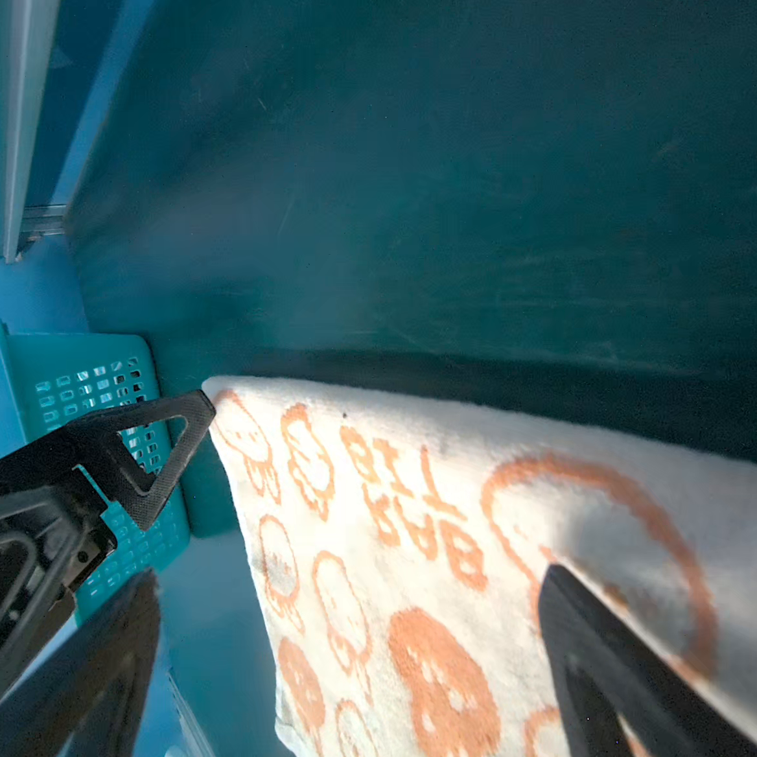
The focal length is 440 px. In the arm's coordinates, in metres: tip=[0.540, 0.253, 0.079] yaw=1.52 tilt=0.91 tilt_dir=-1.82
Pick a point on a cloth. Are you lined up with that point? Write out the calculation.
Cloth: pixel (411, 508)
Spot straight below the gripper: (474, 501)
Offset right in the image ≈ -0.024 m
Offset up in the image ≈ -0.016 m
Image right, in the arm's axes = (cos(yaw), sin(yaw)) = (cos(1.52), sin(1.52)) = (0.051, 0.999)
Image up, in the arm's axes = (-sin(yaw), cos(yaw)) = (-0.999, 0.051)
Move = offset right × image right + offset up × image up = -0.024 × (0.051, 0.999) + (-0.016) × (-0.999, 0.051) = (0.015, -0.025) m
Goal = tip + move = (0.540, 0.253) + (0.015, -0.025) = (0.555, 0.228) m
Distance to move = √(0.015² + (-0.025)²) = 0.029 m
Lined up (within 0.02 m)? 0.029 ≥ 0.02, so no
